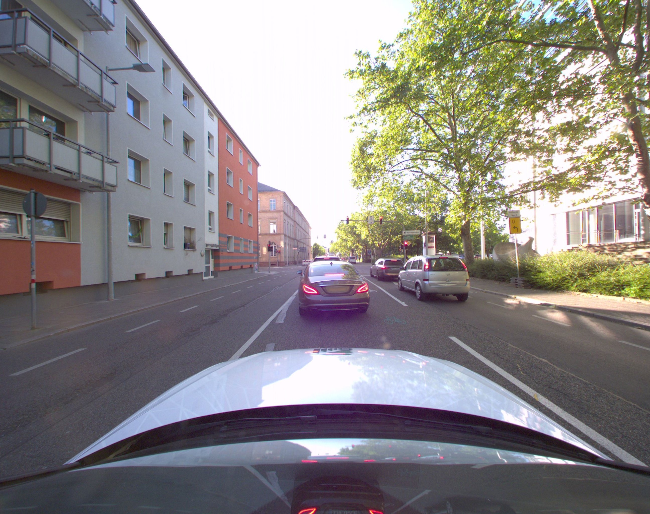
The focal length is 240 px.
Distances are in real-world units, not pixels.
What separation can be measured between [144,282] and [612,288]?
703 inches

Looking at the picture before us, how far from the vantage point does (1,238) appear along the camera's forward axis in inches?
246

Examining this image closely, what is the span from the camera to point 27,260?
6.80 metres

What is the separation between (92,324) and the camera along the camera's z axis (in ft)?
20.7

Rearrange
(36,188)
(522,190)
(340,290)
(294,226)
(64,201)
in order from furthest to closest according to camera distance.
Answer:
1. (294,226)
2. (522,190)
3. (64,201)
4. (36,188)
5. (340,290)

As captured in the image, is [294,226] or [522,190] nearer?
[522,190]

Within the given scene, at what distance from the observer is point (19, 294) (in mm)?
6757

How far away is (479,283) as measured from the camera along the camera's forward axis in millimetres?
13027

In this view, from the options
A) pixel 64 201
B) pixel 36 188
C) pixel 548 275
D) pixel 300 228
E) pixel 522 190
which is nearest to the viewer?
pixel 36 188

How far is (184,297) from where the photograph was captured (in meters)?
10.2

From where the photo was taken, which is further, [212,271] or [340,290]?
[212,271]

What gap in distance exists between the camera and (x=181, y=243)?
44.9ft

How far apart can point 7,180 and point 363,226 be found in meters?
43.9

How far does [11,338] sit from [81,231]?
4.42 m

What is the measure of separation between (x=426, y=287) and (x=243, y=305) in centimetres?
628

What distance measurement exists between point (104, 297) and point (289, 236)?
41.5m

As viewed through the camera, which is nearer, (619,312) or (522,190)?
(619,312)

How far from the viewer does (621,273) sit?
7.77m

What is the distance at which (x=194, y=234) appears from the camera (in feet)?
49.6

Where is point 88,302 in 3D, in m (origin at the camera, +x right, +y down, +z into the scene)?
(-8.51, 1.64, 8.57)

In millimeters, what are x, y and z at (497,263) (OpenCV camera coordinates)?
(8858, 387, 12798)

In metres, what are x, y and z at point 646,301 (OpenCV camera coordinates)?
(8.89, 1.27, 6.82)

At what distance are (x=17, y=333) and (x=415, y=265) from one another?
438 inches
